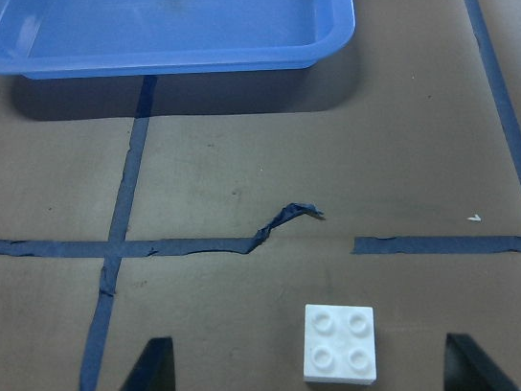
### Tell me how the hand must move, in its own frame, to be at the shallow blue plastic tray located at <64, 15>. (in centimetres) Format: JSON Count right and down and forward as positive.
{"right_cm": -18.2, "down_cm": -17.7, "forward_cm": 21.5}

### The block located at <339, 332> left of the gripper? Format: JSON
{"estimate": false}

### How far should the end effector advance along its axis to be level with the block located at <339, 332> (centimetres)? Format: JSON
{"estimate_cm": 4.2}

